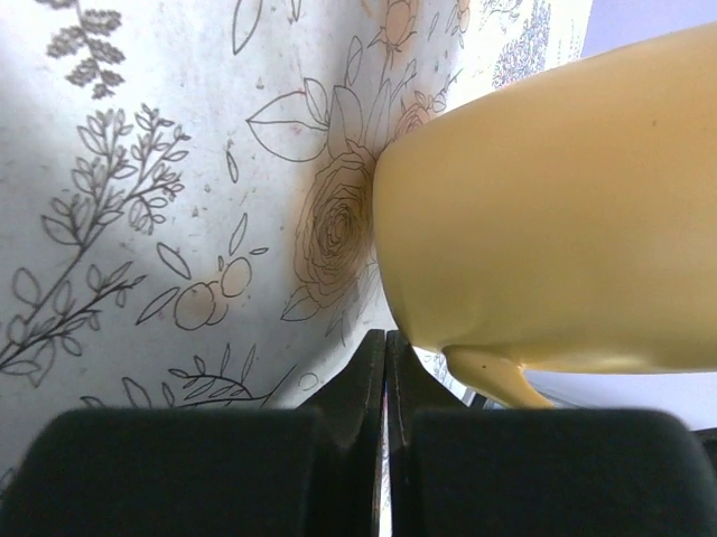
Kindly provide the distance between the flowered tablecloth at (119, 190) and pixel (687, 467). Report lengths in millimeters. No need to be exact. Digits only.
71
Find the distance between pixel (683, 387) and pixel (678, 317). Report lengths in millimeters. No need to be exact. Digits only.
641
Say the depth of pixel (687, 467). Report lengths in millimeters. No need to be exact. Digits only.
30
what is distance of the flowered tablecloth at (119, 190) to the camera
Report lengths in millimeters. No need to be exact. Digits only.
69
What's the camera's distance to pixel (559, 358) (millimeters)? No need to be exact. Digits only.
104
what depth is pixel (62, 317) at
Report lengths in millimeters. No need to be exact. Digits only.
67
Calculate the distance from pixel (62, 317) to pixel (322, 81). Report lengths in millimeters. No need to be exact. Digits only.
65
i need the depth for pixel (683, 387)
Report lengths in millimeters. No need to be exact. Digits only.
592
